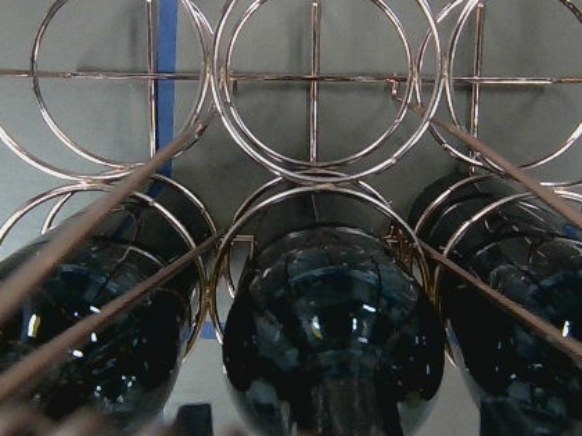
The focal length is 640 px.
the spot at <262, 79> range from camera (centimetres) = 34.1
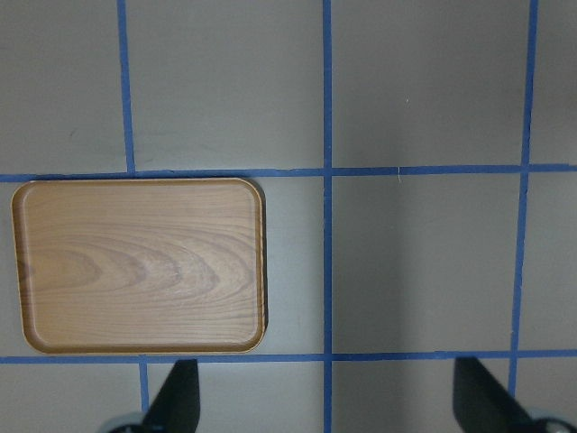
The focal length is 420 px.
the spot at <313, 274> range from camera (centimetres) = 53.0
